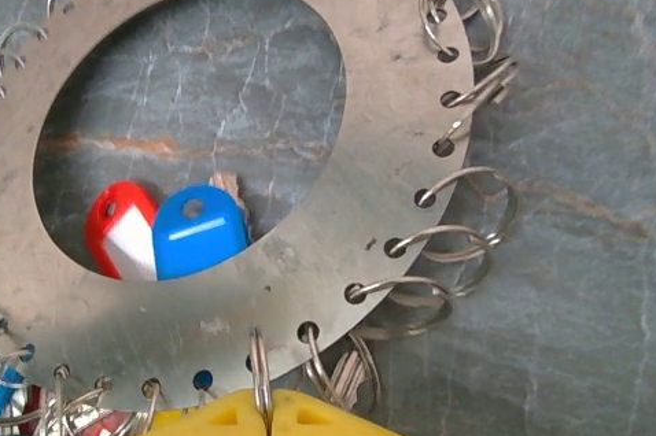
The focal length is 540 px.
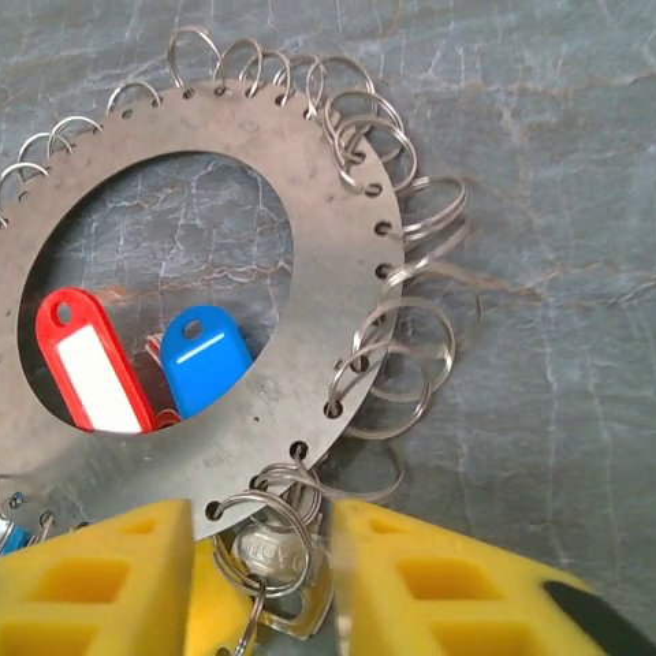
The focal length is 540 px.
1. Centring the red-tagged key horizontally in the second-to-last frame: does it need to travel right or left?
right
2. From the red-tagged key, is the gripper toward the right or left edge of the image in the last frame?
right
